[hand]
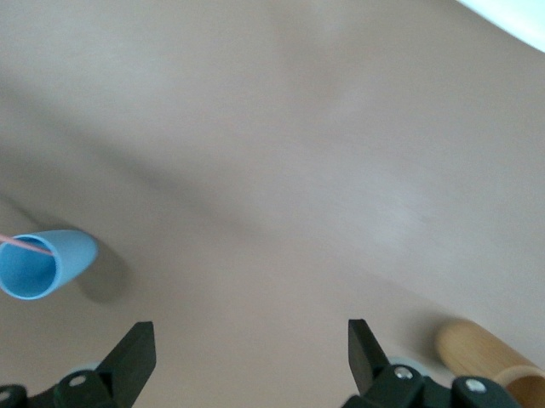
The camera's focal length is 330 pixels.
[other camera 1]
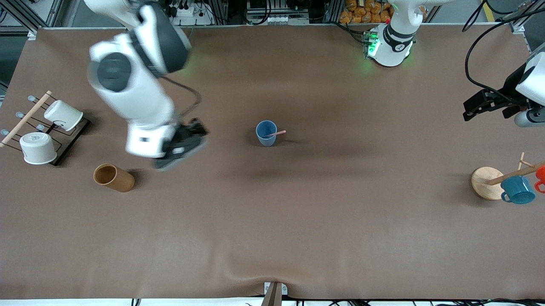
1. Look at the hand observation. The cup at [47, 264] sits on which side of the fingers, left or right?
Left.
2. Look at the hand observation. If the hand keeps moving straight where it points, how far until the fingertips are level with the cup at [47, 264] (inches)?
10.9 inches.
